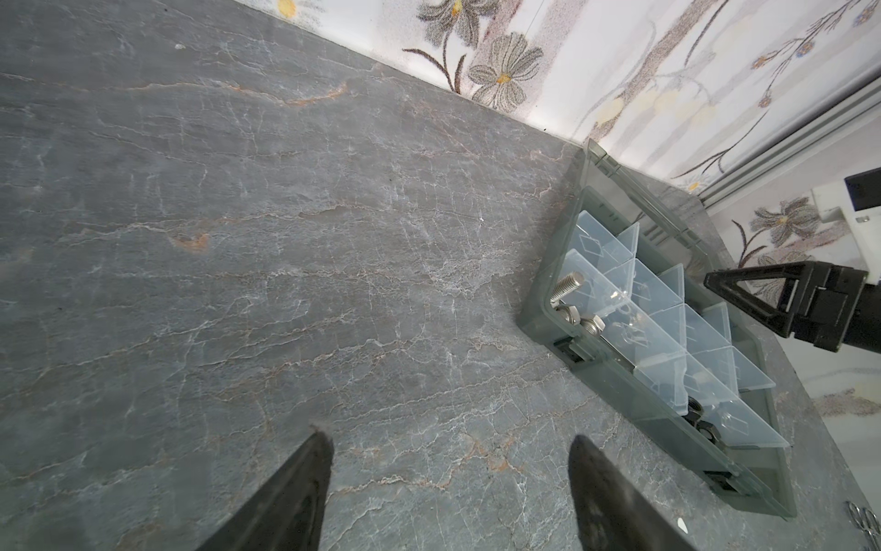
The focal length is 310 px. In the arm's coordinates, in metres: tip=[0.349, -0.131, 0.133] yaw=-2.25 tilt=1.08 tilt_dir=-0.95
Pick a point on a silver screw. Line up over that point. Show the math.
Silver screw: pixel (573, 280)
Where the gripper would land: (360, 459)
Offset right in the image: about 0.156 m
Offset up in the image: about 0.128 m
Image right, in the arm's axes = (cos(yaw), sin(yaw)) = (cos(-2.25), sin(-2.25)) = (-0.628, -0.778)
Image up, in the arm's axes = (-sin(yaw), cos(yaw)) = (0.778, -0.628)
Move = offset right * image right + offset up * image up = 0.156 * (-0.628, -0.778) + 0.128 * (0.778, -0.628) = (0.002, -0.202) m
Target = tip + move = (0.349, -0.131) + (0.002, -0.202) = (0.351, -0.333) m
Length of the move = sqrt(0.002^2 + (-0.202)^2) = 0.202 m
Lined up to begin with (within 0.02 m)? 0.202 >= 0.02, so no
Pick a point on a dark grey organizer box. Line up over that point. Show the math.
Dark grey organizer box: pixel (748, 475)
Where the gripper would land: (360, 459)
Offset right in the image: about 0.324 m
Offset up in the image: about -0.010 m
Image right, in the arm's axes = (cos(yaw), sin(yaw)) = (cos(-2.25), sin(-2.25)) = (-0.628, -0.778)
Image up, in the arm's axes = (-sin(yaw), cos(yaw)) = (0.778, -0.628)
Move = offset right * image right + offset up * image up = 0.324 * (-0.628, -0.778) + (-0.010) * (0.778, -0.628) = (-0.211, -0.246) m
Target = tip + move = (0.349, -0.131) + (-0.211, -0.246) = (0.138, -0.377) m
Length of the move = sqrt((-0.211)^2 + (-0.246)^2) = 0.324 m
Lined up to begin with (within 0.02 m)? 0.324 >= 0.02, so no
